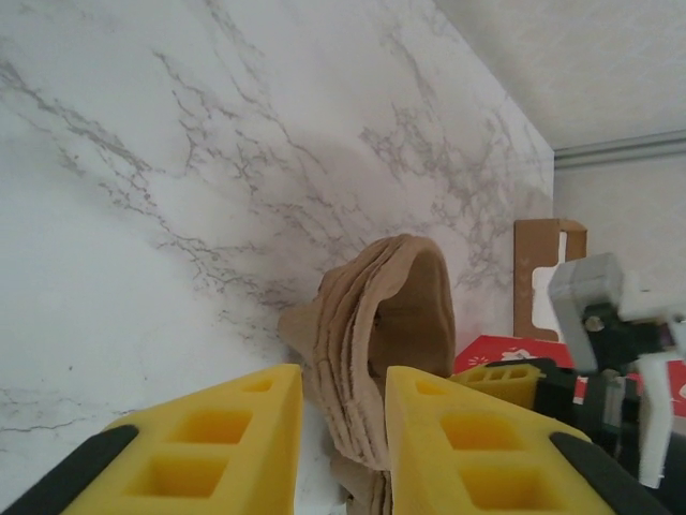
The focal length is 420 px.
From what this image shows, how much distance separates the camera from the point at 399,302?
255mm

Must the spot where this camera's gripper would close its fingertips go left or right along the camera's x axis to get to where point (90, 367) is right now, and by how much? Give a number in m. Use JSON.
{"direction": "left", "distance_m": 0.104}

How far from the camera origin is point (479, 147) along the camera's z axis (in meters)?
0.483

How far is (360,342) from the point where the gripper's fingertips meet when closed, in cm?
7.1

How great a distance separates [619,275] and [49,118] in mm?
234

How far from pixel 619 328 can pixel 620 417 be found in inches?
2.18

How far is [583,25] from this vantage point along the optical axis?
1.470 feet

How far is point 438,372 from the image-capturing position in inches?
10.03

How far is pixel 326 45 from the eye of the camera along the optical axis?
281 millimetres

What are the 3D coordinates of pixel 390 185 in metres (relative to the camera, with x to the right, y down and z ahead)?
(0.040, -0.057, 0.340)

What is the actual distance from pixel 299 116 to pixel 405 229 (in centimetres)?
14.0

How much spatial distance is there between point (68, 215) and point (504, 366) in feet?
0.747

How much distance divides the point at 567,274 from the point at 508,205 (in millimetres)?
409

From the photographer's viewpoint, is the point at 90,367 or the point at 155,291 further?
the point at 155,291

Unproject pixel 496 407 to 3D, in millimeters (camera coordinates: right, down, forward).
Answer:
(27, 26, 72)

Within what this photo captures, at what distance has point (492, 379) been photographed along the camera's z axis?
237mm

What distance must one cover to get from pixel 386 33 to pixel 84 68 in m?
0.243

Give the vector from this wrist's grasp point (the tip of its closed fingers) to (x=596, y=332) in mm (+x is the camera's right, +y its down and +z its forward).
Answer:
(94, -1, 60)

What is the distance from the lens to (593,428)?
0.171m

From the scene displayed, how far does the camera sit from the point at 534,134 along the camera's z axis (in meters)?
0.655

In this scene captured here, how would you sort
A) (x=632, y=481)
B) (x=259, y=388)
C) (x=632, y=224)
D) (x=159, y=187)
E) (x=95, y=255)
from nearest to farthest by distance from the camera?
(x=632, y=481) → (x=259, y=388) → (x=95, y=255) → (x=159, y=187) → (x=632, y=224)

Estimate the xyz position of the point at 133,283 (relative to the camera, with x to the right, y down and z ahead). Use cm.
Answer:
(-9.1, 1.2, 18.3)

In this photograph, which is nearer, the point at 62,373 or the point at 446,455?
the point at 446,455

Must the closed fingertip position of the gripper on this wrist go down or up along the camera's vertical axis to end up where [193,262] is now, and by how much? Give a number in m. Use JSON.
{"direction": "up", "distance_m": 0.026}

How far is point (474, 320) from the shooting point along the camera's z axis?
467mm

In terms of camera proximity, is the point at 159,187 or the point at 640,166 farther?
the point at 640,166

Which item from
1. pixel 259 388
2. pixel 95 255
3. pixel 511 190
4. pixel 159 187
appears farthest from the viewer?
pixel 511 190
